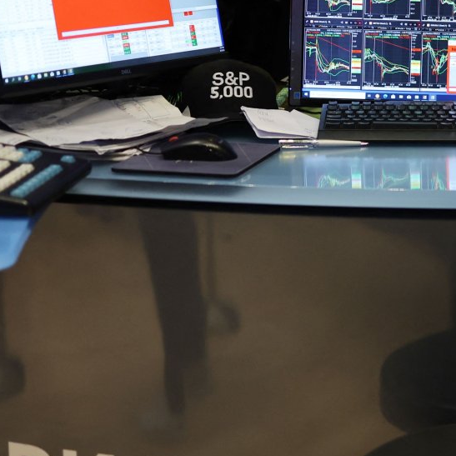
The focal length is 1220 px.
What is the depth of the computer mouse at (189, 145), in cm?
205.5
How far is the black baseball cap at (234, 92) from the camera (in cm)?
241.6
